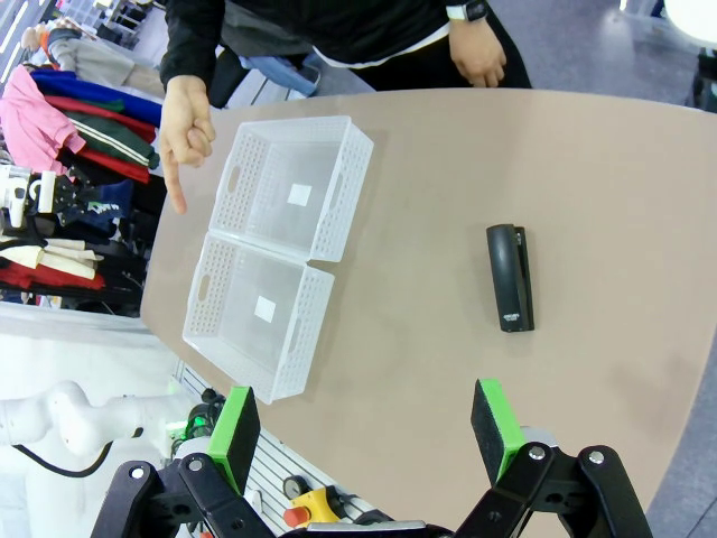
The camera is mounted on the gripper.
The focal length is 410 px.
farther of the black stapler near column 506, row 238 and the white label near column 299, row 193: The white label
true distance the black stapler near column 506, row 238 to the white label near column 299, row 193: 39.7 centimeters
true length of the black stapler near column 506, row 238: 11.4 centimeters
